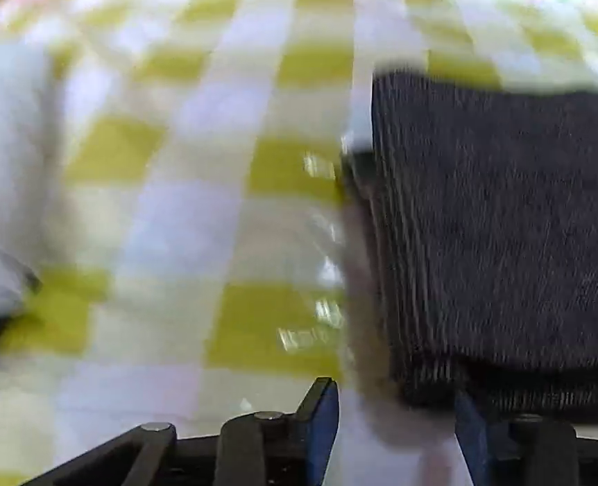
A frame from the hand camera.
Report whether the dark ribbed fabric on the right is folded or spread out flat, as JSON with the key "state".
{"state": "folded"}
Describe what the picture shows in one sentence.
A dark gripper reaches toward a folded piece of dark ribbed fabric on a yellow-green and white checked cloth, with a whitish object at the left edge.
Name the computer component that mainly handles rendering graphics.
The GPU (graphics processing unit)
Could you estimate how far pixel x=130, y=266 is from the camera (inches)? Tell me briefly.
Approximately 8.8 inches.
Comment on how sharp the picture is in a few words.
Rather soft and blurry
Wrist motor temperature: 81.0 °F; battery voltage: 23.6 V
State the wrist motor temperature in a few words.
81.0 °F
